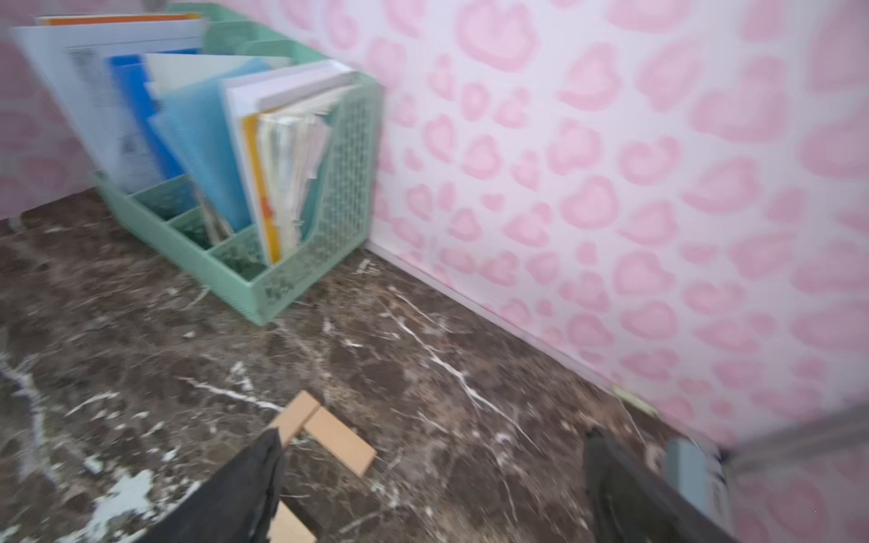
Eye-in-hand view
**Which way must you shift to be aligned with the block at (x=324, y=426): left or right?**
Left

**How far should I advance the hand so its fingertips are level with the block at (x=324, y=426)? Measure in mm.**
193 millimetres

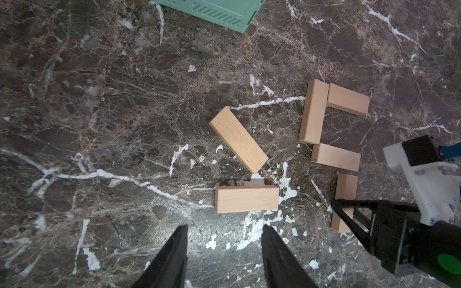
**How far should I advance the hand so its fingertips are level with the plank at (x=226, y=125)? Measure in mm.**
131 millimetres

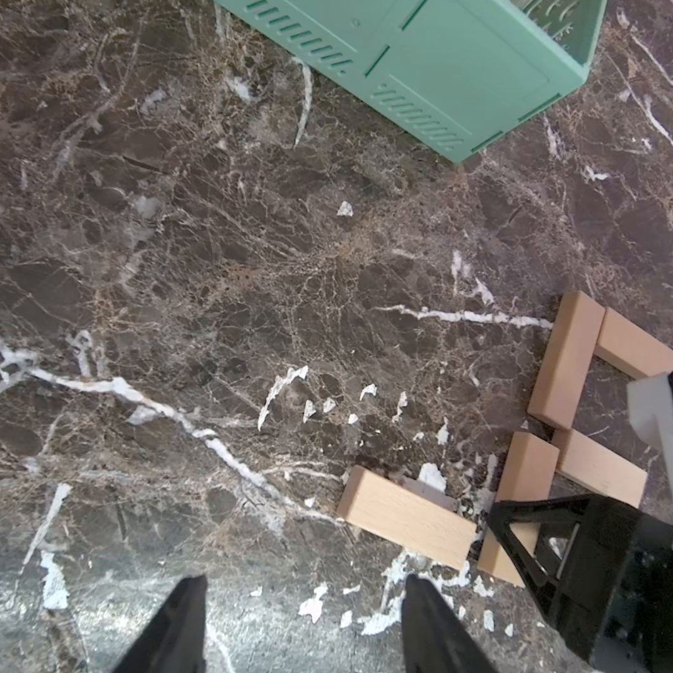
**How far should I advance the hand so its fingertips are level with the plank at (x=380, y=506)? Measure in mm.**
119 millimetres

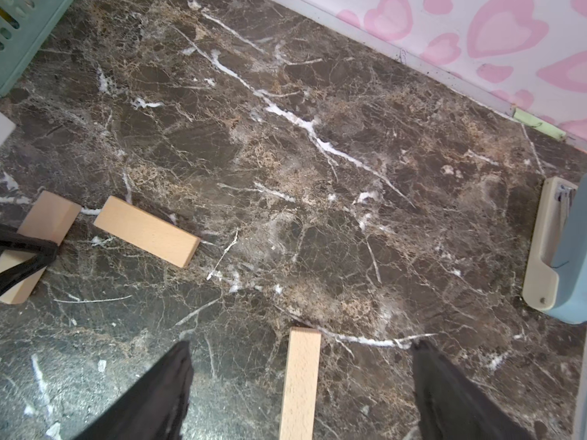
**How far should I advance the hand so its fingertips are level with the block at (x=122, y=219)? Measure in mm.**
148 millimetres

